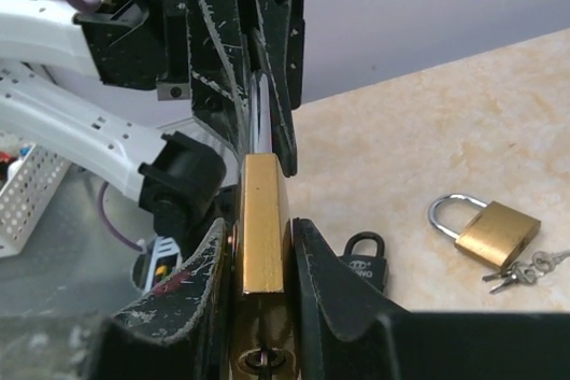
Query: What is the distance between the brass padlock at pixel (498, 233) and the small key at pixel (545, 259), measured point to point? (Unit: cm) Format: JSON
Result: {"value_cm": 4.5}
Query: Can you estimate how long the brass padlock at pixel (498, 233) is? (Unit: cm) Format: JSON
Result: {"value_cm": 10.6}
